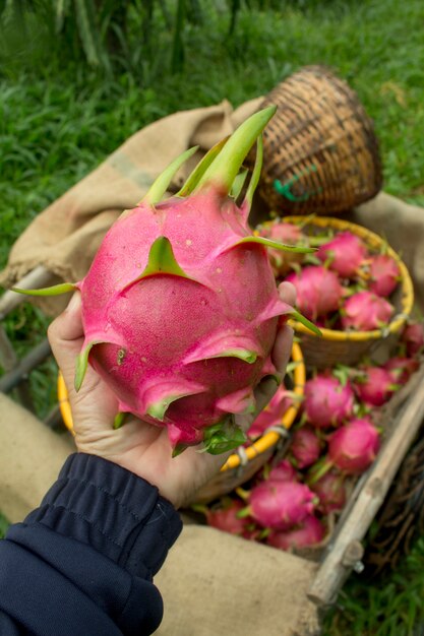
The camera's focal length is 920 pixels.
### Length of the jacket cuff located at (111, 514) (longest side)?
around 90 mm

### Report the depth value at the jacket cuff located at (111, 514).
around 625 mm

